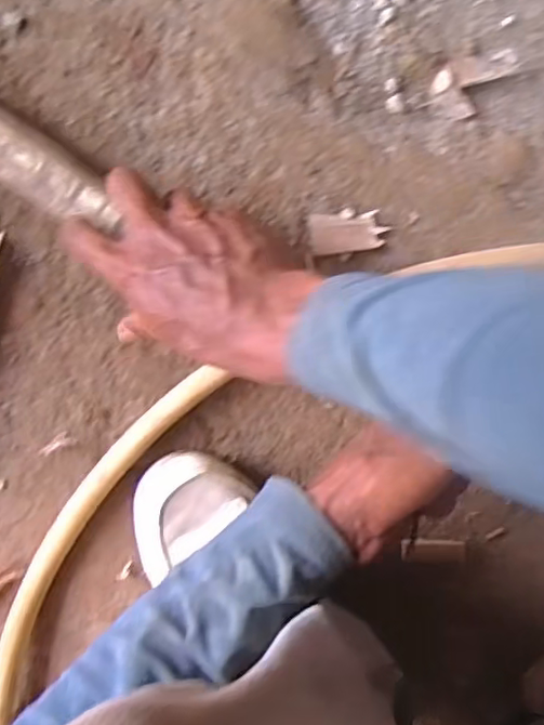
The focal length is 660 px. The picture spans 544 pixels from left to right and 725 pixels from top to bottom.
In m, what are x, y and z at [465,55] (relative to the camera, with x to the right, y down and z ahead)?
(0.137, -0.217, 0.462)

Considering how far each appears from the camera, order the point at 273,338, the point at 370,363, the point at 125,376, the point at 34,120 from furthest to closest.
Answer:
the point at 125,376 > the point at 34,120 > the point at 273,338 > the point at 370,363

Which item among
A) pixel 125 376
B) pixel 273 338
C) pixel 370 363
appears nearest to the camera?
pixel 370 363

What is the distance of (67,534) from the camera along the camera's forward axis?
475 millimetres

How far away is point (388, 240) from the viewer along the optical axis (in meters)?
0.467

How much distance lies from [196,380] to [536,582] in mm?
319

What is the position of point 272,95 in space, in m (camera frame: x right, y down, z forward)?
(0.000, -0.183, 0.450)

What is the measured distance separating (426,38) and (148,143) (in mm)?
210

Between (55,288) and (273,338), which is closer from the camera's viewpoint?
(273,338)

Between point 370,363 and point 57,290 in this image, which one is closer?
point 370,363

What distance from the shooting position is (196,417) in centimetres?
48.3

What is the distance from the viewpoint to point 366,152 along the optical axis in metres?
0.460

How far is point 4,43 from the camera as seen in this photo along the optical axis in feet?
1.402

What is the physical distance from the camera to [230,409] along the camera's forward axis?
487mm

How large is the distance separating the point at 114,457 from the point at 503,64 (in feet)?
1.281

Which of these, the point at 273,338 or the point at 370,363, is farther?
the point at 273,338

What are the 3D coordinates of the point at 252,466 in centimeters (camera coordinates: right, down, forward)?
(-1.4, 7.7, 49.4)

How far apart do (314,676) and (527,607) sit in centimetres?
35.4

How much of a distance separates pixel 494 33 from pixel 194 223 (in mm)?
273

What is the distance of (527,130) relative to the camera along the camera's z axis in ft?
1.557

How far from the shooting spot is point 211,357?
0.353 metres

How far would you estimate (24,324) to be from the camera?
461 mm

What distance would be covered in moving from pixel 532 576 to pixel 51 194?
1.505 feet
